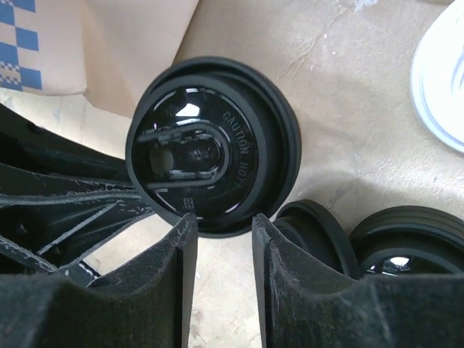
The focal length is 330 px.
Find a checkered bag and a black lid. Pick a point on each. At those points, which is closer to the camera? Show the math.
Checkered bag: pixel (5, 41), depth ≈ 19.0 cm
Black lid: pixel (213, 139), depth ≈ 14.6 cm
Comparison: 14.6 < 19.0
Closer to the camera: black lid
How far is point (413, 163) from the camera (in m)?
0.20
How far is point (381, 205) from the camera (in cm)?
21.3
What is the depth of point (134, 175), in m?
0.17
